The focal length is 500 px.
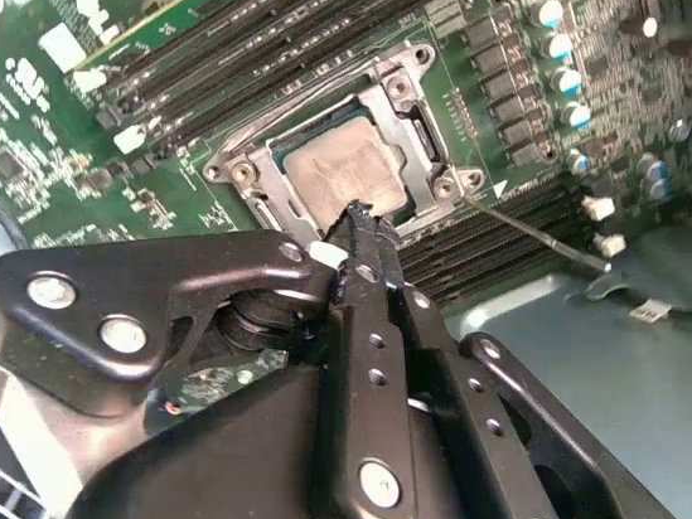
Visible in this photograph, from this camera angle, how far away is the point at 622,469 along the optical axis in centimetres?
9.4

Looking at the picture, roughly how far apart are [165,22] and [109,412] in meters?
0.135

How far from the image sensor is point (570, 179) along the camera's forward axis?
0.703ft

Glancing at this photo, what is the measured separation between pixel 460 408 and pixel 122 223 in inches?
7.17

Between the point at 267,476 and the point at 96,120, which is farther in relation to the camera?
the point at 96,120

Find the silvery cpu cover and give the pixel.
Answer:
[412,90]

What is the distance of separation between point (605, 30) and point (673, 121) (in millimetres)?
51

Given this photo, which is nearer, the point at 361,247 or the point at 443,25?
the point at 361,247

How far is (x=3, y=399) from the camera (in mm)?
67

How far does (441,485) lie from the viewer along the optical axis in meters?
0.076

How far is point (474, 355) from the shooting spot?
0.113m

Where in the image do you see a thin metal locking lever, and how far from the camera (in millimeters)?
(535, 231), 225 millimeters

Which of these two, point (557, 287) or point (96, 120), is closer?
point (96, 120)

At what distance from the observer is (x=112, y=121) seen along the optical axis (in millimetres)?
178

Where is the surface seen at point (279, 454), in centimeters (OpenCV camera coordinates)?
(-0.9, 2.6, 6.7)

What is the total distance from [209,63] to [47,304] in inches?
5.59

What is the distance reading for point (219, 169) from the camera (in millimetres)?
206

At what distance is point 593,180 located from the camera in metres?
0.202

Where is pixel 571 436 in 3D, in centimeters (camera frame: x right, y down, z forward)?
(4.4, 3.5, 9.8)
